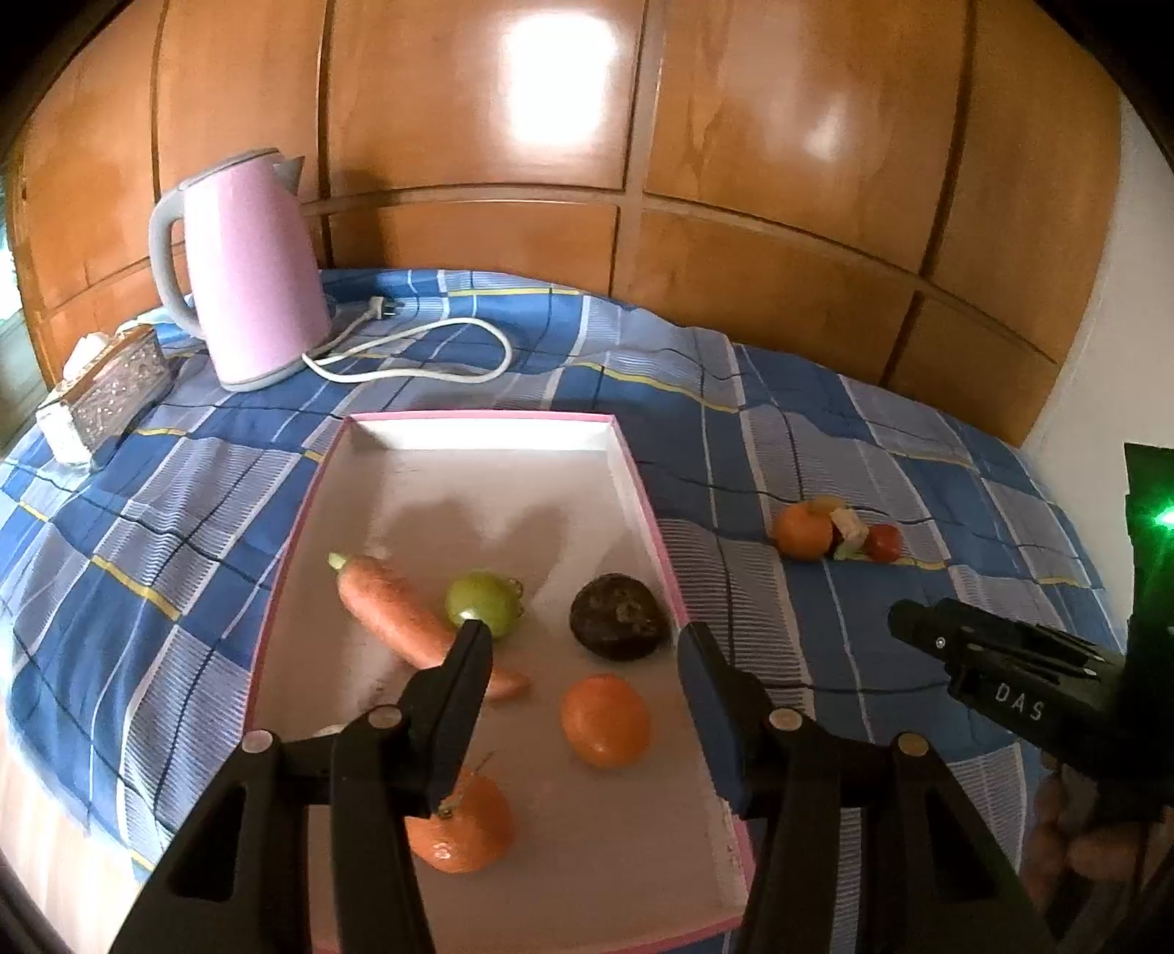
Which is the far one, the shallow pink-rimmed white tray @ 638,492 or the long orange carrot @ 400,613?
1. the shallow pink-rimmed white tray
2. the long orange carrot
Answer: 1. the shallow pink-rimmed white tray
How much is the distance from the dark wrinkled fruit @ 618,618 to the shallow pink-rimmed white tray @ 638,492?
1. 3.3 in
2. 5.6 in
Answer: 1. 3.3 in
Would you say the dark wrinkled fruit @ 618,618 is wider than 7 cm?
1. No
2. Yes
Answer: 1. No
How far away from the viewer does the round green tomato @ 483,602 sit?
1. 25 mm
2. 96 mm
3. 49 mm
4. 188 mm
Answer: 4. 188 mm
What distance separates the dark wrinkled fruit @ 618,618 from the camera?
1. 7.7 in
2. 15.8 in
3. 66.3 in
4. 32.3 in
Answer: 1. 7.7 in
